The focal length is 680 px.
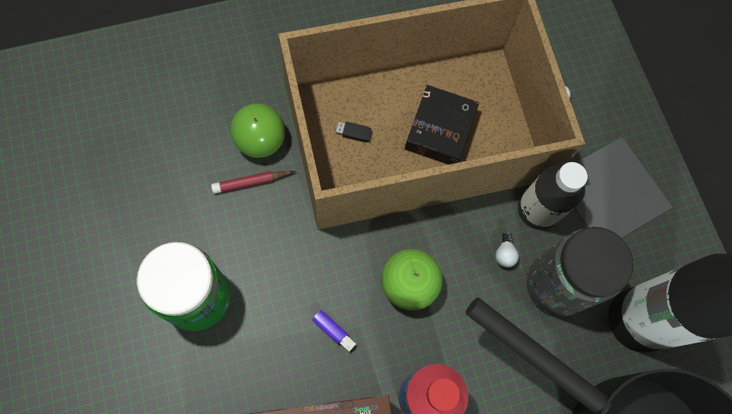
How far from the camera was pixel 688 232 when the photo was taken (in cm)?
84.2

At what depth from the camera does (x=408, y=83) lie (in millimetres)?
879

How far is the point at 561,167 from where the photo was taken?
72.4cm

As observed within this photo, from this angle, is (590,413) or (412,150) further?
(412,150)

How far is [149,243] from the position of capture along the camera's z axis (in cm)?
80.3

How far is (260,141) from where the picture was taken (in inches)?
31.21

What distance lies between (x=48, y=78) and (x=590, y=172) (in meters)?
0.696

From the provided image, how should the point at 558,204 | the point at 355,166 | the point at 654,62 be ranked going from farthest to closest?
the point at 654,62 > the point at 355,166 > the point at 558,204

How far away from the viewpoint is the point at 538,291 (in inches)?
30.28

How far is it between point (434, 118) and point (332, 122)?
5.07 inches

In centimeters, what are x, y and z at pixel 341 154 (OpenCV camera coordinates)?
(-3.1, -6.5, 84.5)

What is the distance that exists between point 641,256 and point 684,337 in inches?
6.77

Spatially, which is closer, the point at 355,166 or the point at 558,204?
the point at 558,204

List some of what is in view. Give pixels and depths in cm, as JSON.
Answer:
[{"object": "tile", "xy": [619, 191], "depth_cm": 85.1}, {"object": "jar", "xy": [183, 286], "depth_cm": 66.8}, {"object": "plug", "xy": [333, 330], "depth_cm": 77.2}]

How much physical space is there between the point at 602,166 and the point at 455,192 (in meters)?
0.204

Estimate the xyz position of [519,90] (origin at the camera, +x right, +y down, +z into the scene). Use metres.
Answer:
(0.198, -0.150, 0.874)

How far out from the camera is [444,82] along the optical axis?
0.882 metres

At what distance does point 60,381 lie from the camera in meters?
0.753
